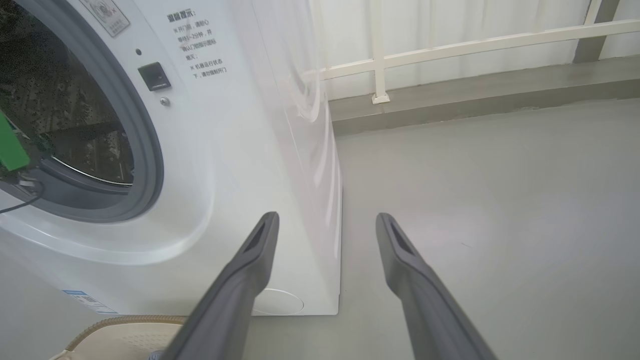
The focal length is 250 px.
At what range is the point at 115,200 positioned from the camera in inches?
14.04

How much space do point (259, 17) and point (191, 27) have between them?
0.066m

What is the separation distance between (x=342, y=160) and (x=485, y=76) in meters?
0.783

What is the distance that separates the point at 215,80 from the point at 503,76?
1.288 m

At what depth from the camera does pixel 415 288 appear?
2.65 inches

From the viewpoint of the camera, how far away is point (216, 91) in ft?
0.702

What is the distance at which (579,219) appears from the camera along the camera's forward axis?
51.8cm

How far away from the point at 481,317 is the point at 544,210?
0.336m

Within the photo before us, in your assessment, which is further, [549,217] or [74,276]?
[549,217]

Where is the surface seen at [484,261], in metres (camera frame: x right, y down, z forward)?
(0.346, 0.171, 0.493)

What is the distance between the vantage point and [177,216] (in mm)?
341

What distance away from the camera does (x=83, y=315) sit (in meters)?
0.574

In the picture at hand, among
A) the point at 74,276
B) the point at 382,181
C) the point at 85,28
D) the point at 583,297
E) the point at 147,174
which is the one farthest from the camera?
the point at 382,181

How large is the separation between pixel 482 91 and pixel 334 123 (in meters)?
0.610

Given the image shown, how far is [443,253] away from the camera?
530 millimetres

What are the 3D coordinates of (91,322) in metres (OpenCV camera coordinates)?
(-0.570, 0.352, 0.556)

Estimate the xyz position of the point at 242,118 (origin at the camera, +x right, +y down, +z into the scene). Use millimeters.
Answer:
(-70, -55, 227)

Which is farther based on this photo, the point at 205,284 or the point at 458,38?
the point at 458,38

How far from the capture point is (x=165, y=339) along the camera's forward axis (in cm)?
40.3

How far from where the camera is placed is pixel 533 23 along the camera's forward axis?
92.5 centimetres

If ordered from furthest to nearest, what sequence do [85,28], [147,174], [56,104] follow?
[56,104]
[147,174]
[85,28]

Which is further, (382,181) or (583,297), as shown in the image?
(382,181)

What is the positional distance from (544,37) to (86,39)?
1342mm
